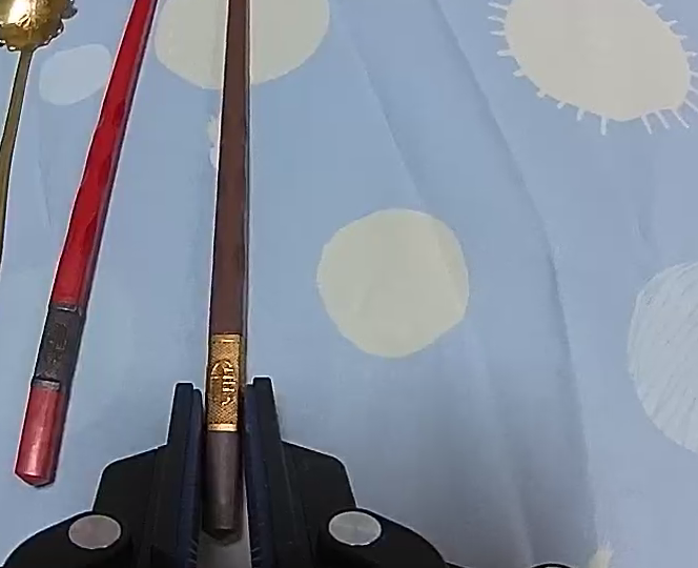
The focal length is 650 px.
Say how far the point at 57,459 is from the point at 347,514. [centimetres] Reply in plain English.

The straight-line distance between the point at 57,459 and the point at 347,514 is 7.5 centimeters.

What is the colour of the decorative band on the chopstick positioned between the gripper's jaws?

The decorative band is gold.

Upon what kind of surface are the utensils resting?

A light blue patterned cloth

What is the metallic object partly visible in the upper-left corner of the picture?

A gold-coloured spoon

